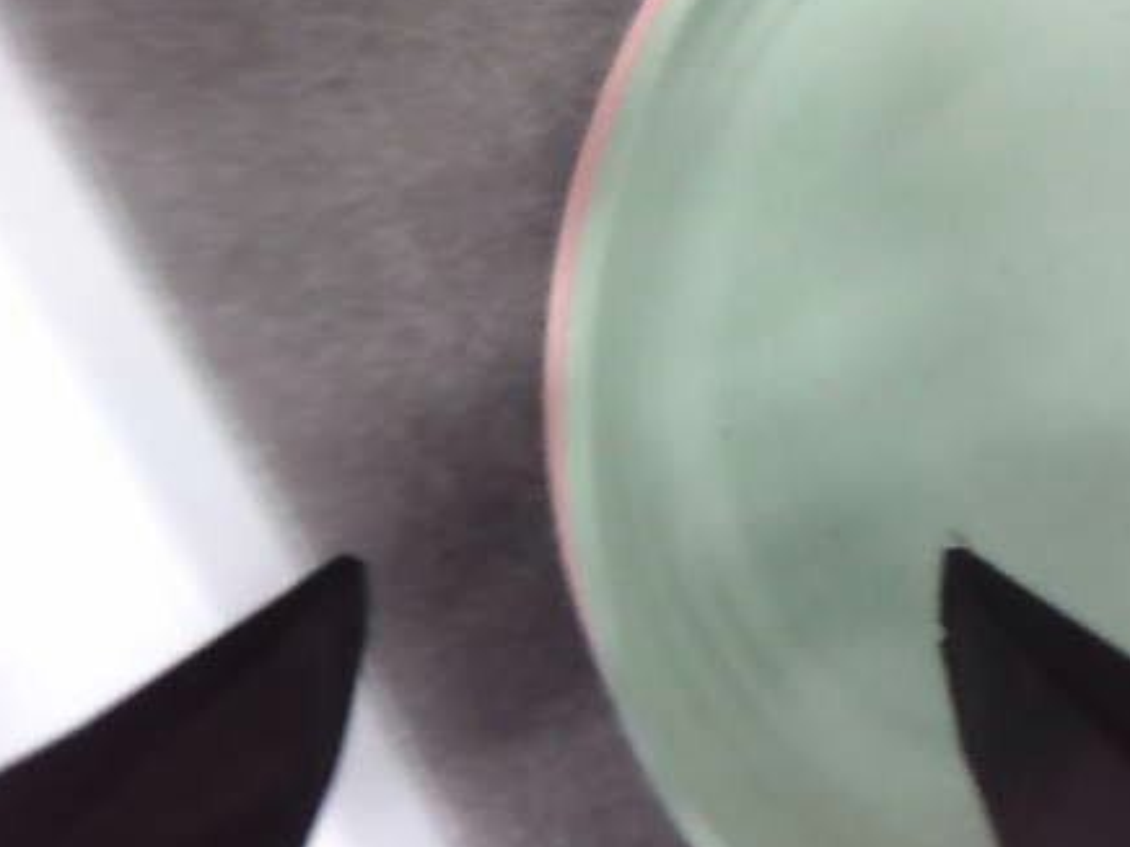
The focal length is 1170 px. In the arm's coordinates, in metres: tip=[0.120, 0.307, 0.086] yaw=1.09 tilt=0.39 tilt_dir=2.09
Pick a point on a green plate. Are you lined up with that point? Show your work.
Green plate: at (1014, 218)
Spot straight below the gripper: (590, 504)
Gap right in the image ≈ 0.075 m
Gap up in the image ≈ 0.044 m
Image right, in the arm's axes = (cos(yaw), sin(yaw)) = (cos(1.09), sin(1.09)) = (0.462, 0.887)
Image up, in the arm's axes = (-sin(yaw), cos(yaw)) = (-0.887, 0.462)
Move = gap right * image right + gap up * image up = 0.075 * (0.462, 0.887) + 0.044 * (-0.887, 0.462) = (-0.004, 0.087) m
Target = tip + move = (0.120, 0.307) + (-0.004, 0.087) = (0.116, 0.394) m
Length of the move = sqrt((-0.004)^2 + 0.087^2) = 0.087 m
Lined up (within 0.02 m)? 0.087 >= 0.02, so no
